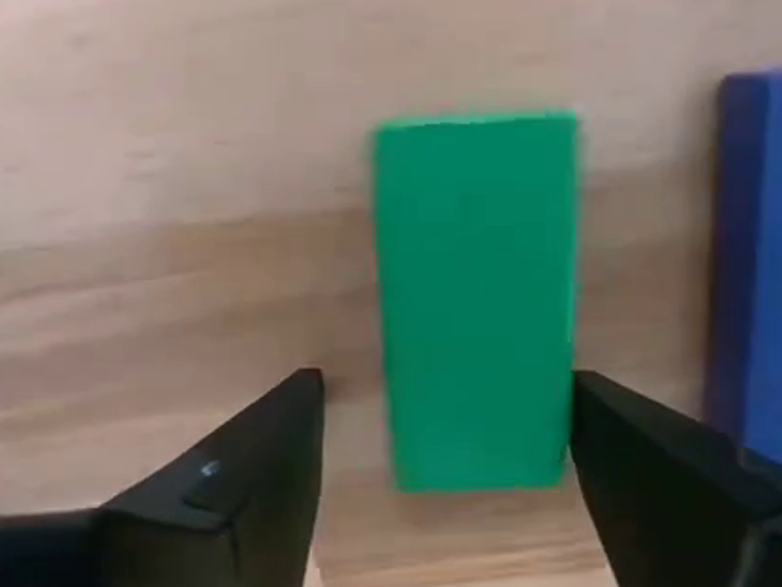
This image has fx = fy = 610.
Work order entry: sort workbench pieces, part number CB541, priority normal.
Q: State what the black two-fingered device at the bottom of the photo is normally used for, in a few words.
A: grasping and picking up objects
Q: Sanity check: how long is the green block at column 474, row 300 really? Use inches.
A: 2.3
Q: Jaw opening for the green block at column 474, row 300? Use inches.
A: 1.1
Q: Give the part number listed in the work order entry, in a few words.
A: CB541
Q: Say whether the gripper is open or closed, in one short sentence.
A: The gripper is open.
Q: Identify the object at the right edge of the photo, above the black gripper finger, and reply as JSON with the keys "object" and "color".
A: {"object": "block", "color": "blue"}
